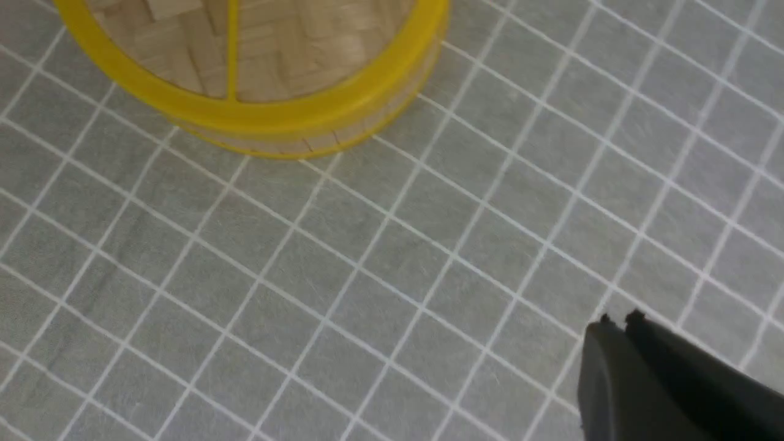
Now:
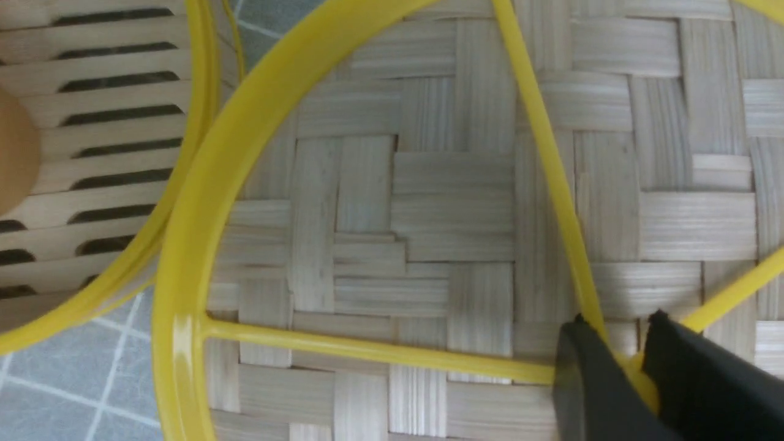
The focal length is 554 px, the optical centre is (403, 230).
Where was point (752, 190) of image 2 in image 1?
out of view
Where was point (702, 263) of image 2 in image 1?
out of view
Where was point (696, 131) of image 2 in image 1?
out of view
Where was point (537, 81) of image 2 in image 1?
out of view
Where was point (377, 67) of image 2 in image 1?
out of view
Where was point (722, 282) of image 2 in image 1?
out of view
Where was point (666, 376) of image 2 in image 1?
on the gripper
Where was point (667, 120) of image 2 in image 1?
out of view
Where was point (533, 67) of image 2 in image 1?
out of view
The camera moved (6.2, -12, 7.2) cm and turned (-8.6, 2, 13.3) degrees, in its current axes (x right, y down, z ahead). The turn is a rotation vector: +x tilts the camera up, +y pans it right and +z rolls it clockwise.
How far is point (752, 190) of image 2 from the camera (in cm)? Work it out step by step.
Same point in image 1: out of view, so can't triangulate
Depth ≈ 13.2 cm
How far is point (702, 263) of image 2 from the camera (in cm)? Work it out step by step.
Same point in image 1: out of view, so can't triangulate
Depth ≈ 13.0 cm
